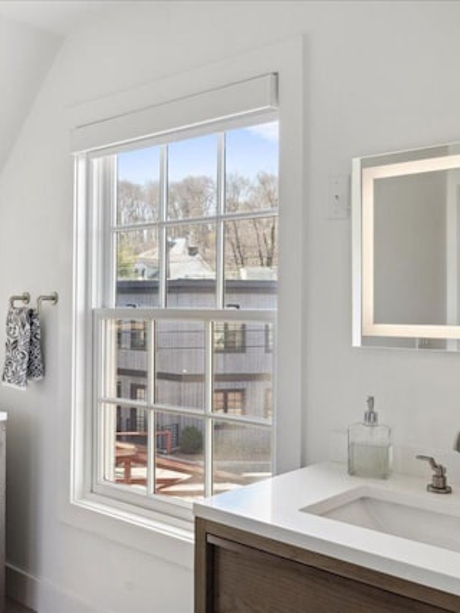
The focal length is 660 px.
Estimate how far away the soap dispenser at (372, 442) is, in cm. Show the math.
Edges: (370, 395), (370, 478)
True span ≈ 21.7 cm
Span in the image = 478 − 395 = 83 px
Distance = focal length × true span / span in the image = 660 × 21.7 / 83 = 172.6 cm
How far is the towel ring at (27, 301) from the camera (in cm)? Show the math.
Edges: (8, 302), (59, 300)
True span ≈ 22.6 cm
Span in the image = √((59 − 8)² + (302 − 300)²) = 51 px
Distance = focal length × true span / span in the image = 660 × 22.6 / 51 = 292.5 cm
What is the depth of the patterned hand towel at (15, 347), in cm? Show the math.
Edges: (18, 306), (14, 387)
True span ≈ 35.1 cm
Span in the image = √((18 − 14)² + (387 − 306)²) = 81 px
Distance = focal length × true span / span in the image = 660 × 35.1 / 81 = 286.0 cm
